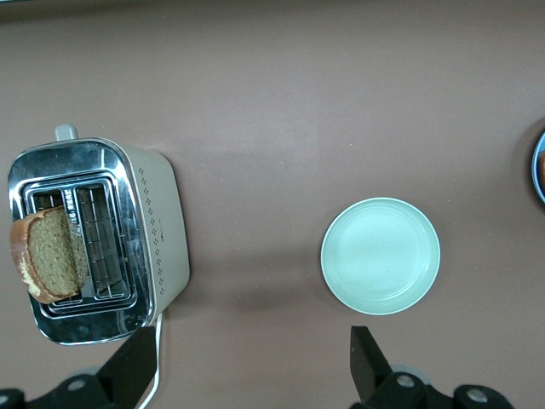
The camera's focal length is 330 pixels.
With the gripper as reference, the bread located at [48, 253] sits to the left.
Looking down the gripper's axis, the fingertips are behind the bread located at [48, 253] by 202 mm.
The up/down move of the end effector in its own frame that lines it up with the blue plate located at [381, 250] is 46 mm down.
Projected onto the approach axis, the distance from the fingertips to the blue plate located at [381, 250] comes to 397 mm.
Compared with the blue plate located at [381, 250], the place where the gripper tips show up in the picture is lower.
